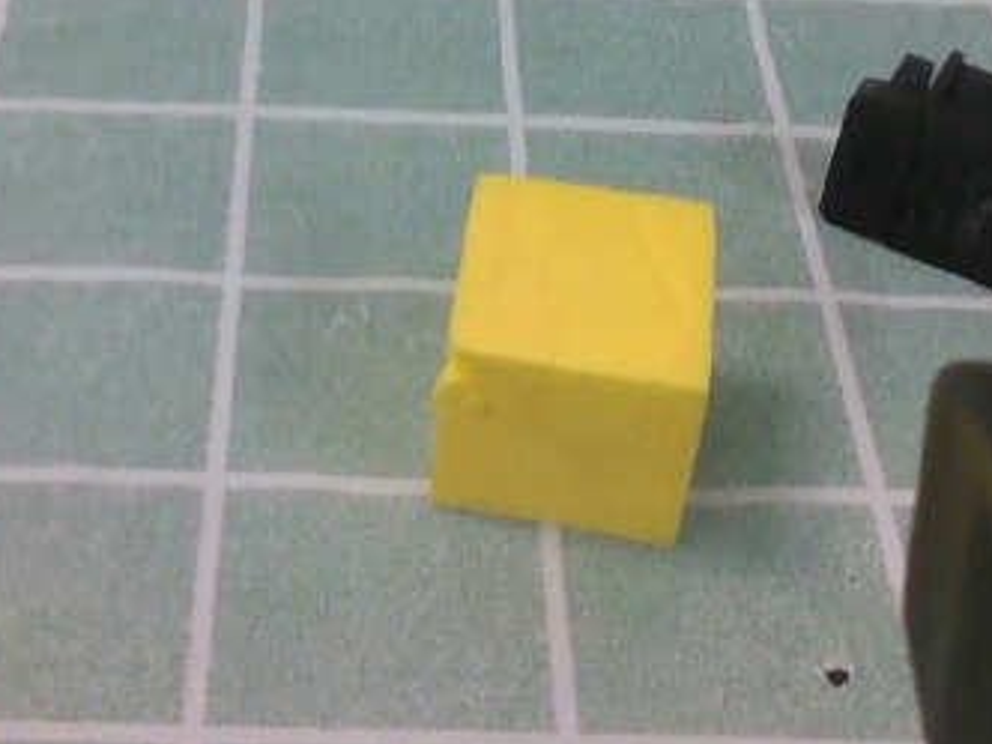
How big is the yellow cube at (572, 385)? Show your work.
True size ≈ 4.8 cm
Edge pixels: (548, 521), (609, 189)
Apparent size = √((609 - 548)² + (521 - 189)²) = 338 px
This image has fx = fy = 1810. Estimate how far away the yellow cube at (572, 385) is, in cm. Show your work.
Depth = focal length × true size / apparent size = 1810 × 4.8 / 338 = 25.7 cm
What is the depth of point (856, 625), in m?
0.249
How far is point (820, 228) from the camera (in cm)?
30.8
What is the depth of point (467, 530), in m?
0.258
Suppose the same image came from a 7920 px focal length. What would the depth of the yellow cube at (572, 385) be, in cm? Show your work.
Depth = focal length × true size / apparent size = 7920 × 4.8 / 338 = 112.5 cm
